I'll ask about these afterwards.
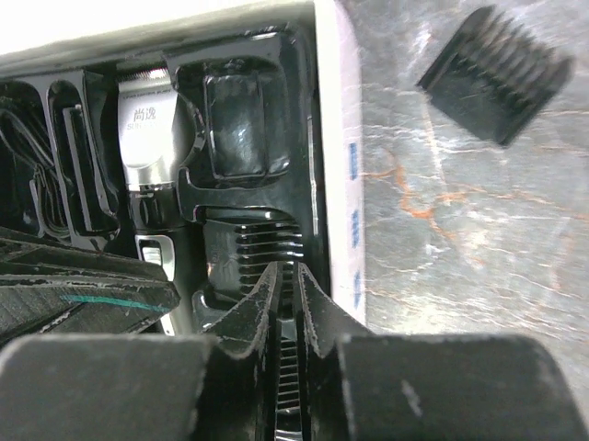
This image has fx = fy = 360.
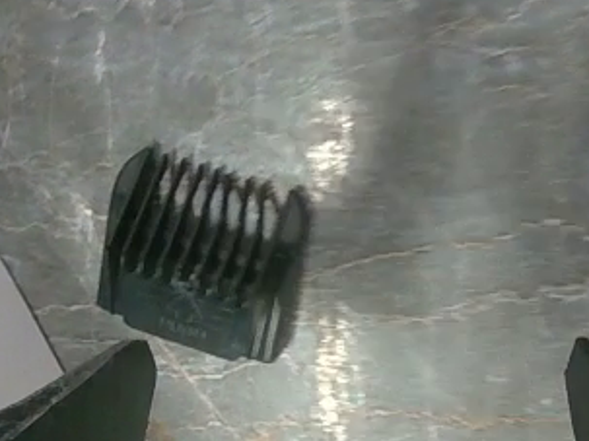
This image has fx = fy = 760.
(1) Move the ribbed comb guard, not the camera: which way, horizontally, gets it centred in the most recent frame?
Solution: right
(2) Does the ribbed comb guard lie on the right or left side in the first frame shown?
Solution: right
